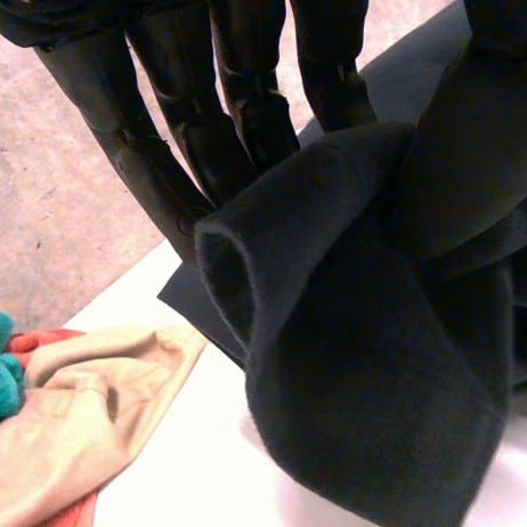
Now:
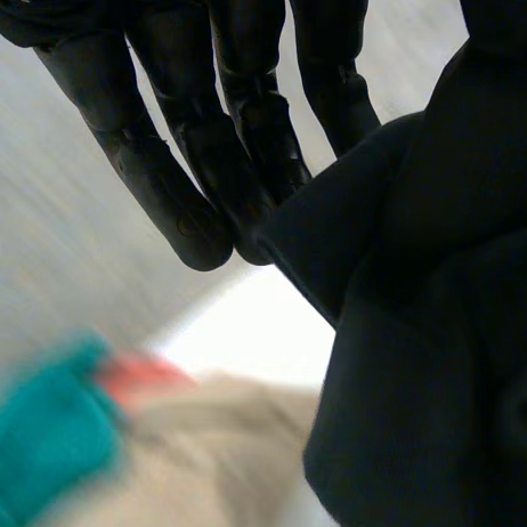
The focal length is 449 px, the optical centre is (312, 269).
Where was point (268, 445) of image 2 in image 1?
[143, 362]
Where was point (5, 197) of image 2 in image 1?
out of view
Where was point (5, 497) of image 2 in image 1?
out of view
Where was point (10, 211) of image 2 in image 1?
out of view
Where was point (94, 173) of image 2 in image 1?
out of view
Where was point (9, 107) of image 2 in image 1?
out of view
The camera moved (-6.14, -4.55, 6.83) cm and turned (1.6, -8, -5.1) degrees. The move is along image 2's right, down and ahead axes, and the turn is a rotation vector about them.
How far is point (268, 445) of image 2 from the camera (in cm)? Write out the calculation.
Same point in image 1: (143, 362)
Lens distortion: small
With the camera's turn undone = (143, 362) rotated by (-1.6, 8, 5.1) degrees = (203, 359)
Shift in y = 359 − 445 = -86 px
Pixels from centre = 359 − 269 = 90 px
Depth = (focal length × move down − pixels from centre × move ahead) ÷ shift = (449 × (-4.55) − 90 × 6.83) ÷ (-86) = (-2042.95 − 614.7) ÷ (-86) = -2657.65 ÷ (-86) = 30.9 cm
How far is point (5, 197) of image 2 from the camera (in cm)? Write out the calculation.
Same point in image 1: out of view, so can't triangulate
Depth ≈ 47.5 cm
